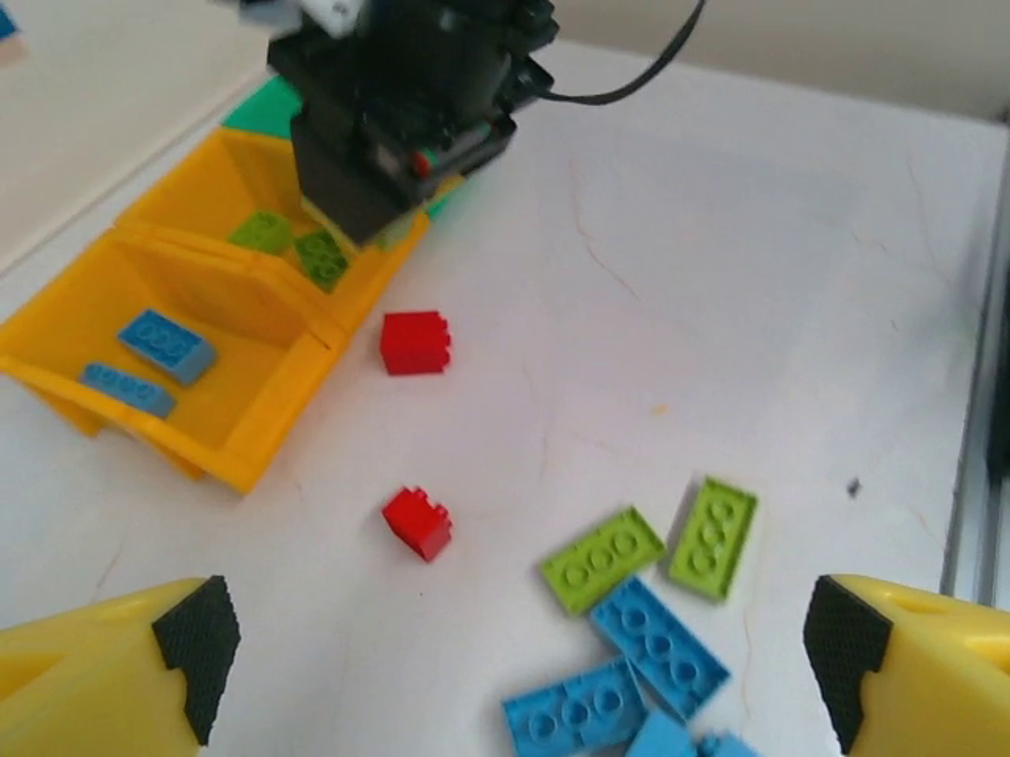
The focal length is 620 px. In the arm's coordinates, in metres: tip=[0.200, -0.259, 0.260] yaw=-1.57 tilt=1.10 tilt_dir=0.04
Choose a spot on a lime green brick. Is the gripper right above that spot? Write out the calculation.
Lime green brick: at (591, 566)
Spot straight below the gripper: below the picture
Offset right in the picture: about 0.024 m
Offset up in the picture: about 0.092 m
Picture right, in the arm's axes = (cos(yaw), sin(yaw)) = (cos(-1.57), sin(-1.57)) = (0.001, -1.000)
Picture up, in the arm's axes = (-sin(yaw), cos(yaw)) = (1.000, 0.001)
Move = offset right * picture right + offset up * picture up = 0.024 * (0.001, -1.000) + 0.092 * (1.000, 0.001) = (0.092, -0.024) m
New position = tip + move = (0.200, -0.259) + (0.092, -0.024) = (0.292, -0.283) m
Distance to move = sqrt(0.092^2 + (-0.024)^2) = 0.095 m
Lined up (within 0.02 m)? 0.095 >= 0.02, so no
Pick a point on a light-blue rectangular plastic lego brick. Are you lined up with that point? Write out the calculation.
Light-blue rectangular plastic lego brick: at (628, 615)
Spot straight below the gripper: below the picture
Offset right in the picture: about 0.040 m
Offset up in the picture: about 0.063 m
Picture right, in the arm's axes = (cos(yaw), sin(yaw)) = (cos(-1.57), sin(-1.57)) = (0.001, -1.000)
Picture up, in the arm's axes = (-sin(yaw), cos(yaw)) = (1.000, 0.001)
Move = offset right * picture right + offset up * picture up = 0.040 * (0.001, -1.000) + 0.063 * (1.000, 0.001) = (0.063, -0.040) m
New position = tip + move = (0.200, -0.259) + (0.063, -0.040) = (0.263, -0.299) m
Distance to move = sqrt(0.063^2 + (-0.040)^2) = 0.075 m
Lined up (within 0.02 m)? 0.075 >= 0.02, so no
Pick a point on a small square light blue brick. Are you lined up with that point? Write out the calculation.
Small square light blue brick: at (155, 338)
Spot straight below the gripper: below the picture
Offset right in the picture: about -0.264 m
Offset up in the picture: about 0.251 m
Picture right, in the arm's axes = (cos(yaw), sin(yaw)) = (cos(-1.57), sin(-1.57)) = (0.001, -1.000)
Picture up, in the arm's axes = (-sin(yaw), cos(yaw)) = (1.000, 0.001)
Move = offset right * picture right + offset up * picture up = -0.264 * (0.001, -1.000) + 0.251 * (1.000, 0.001) = (0.251, 0.264) m
New position = tip + move = (0.200, -0.259) + (0.251, 0.264) = (0.451, 0.005) m
Distance to move = sqrt(0.251^2 + 0.264^2) = 0.364 m
Lined up (within 0.02 m)? 0.364 >= 0.02, so no
